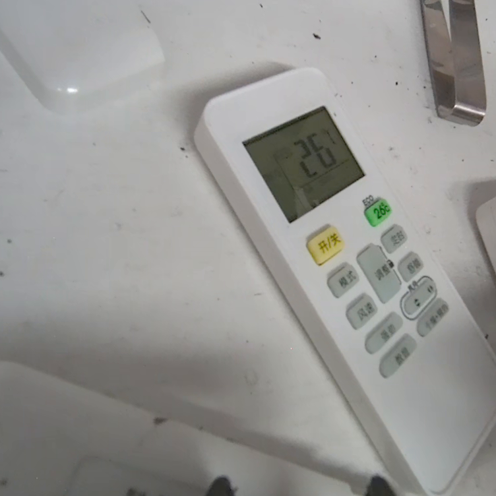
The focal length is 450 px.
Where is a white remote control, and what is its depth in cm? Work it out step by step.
Location: (367, 287)
Opposite edges: (248, 86), (470, 461)
Size in the image = √((470 − 248)² + (461 − 86)²) = 436 px
Actual size ≈ 13.1 cm
Distance = focal length × actual size ÷ size in the image = 450 × 13.1 ÷ 436 = 13.5 cm
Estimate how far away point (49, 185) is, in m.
0.116
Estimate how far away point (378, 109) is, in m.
0.192
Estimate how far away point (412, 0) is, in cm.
23.3
